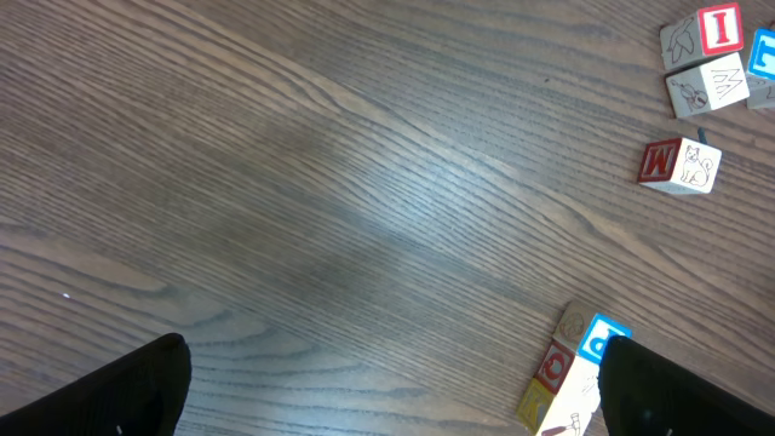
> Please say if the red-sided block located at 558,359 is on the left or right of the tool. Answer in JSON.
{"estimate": "right"}
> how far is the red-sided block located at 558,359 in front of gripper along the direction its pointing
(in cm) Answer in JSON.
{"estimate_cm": 12.5}
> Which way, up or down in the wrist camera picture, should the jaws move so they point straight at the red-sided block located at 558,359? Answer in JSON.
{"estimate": "down"}
